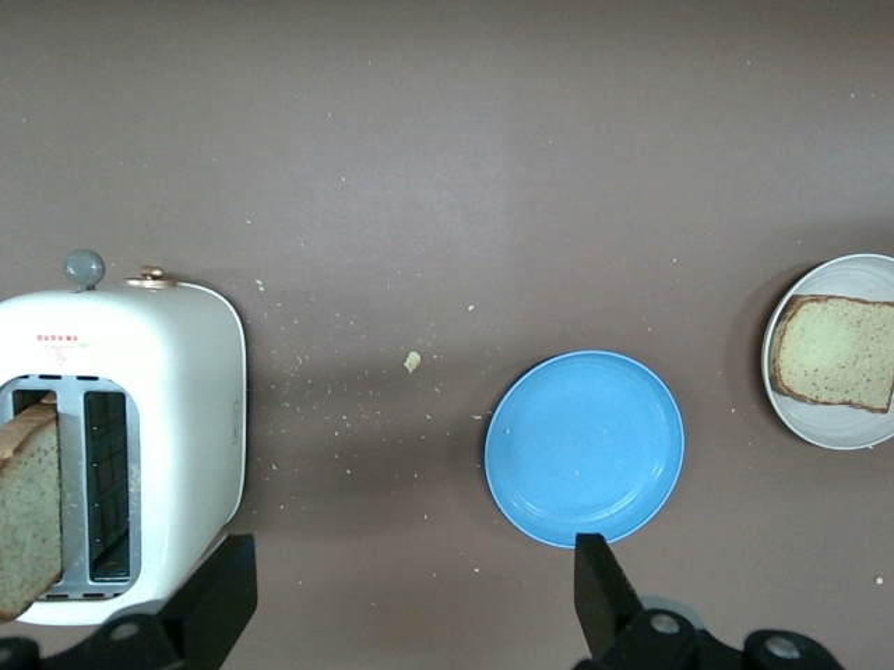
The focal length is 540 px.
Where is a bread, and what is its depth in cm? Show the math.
Position in the image: (833, 341)
Edge pixels: (828, 404), (840, 296)
Size in the image = sqrt((840 - 828)^2 + (404 - 296)^2) = 109 px
True size ≈ 11.0 cm
Distance = focal length * true size / size in the image = 540 * 11.0 / 109 = 54.5 cm
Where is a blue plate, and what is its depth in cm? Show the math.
Position in the image: (584, 433)
Edge pixels: (484, 464), (681, 431)
Size in the image = sqrt((681 - 484)^2 + (464 - 431)^2) = 200 px
True size ≈ 19.8 cm
Distance = focal length * true size / size in the image = 540 * 19.8 / 200 = 53.5 cm
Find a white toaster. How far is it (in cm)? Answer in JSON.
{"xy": [141, 356], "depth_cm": 33.9}
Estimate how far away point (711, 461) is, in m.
0.562
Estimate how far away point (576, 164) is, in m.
0.509
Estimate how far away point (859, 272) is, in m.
0.538
